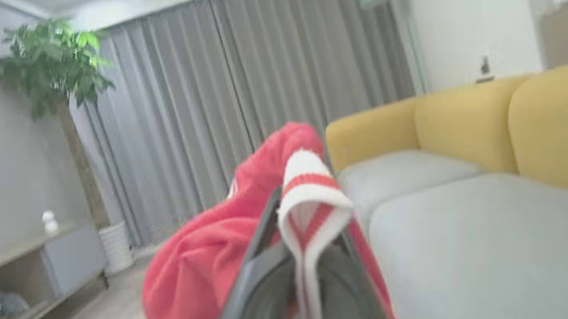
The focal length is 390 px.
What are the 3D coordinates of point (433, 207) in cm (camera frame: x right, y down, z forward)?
(47.6, 15.2, 120.8)

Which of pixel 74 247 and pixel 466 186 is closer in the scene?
pixel 466 186

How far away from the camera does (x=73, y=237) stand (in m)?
2.456

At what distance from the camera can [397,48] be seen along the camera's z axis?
139.42 inches

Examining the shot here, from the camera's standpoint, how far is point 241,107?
3.641 meters

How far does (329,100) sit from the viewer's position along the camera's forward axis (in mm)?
3609

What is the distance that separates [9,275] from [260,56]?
2514 mm

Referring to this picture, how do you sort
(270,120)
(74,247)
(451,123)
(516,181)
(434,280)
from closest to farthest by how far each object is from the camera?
(434,280) → (516,181) → (451,123) → (74,247) → (270,120)

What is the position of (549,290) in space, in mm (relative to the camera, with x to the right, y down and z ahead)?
(444, 220, 616)

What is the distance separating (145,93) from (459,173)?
2966 millimetres

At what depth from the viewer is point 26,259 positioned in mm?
2203

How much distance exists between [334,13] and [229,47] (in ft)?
3.292

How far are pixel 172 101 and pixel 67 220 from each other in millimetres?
1366

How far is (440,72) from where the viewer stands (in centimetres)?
279.4

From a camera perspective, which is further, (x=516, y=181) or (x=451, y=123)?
(x=451, y=123)

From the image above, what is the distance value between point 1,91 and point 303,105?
2.300 metres

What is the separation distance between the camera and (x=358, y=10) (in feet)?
11.556

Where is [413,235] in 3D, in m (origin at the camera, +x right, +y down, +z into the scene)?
(0.362, 0.213, 1.061)

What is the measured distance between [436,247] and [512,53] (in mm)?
1348

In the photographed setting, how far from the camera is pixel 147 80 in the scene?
3.646 m

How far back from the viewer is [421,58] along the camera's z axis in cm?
308.9

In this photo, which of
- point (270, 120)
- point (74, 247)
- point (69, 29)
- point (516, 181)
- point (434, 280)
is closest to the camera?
point (434, 280)

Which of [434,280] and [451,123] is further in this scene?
[451,123]
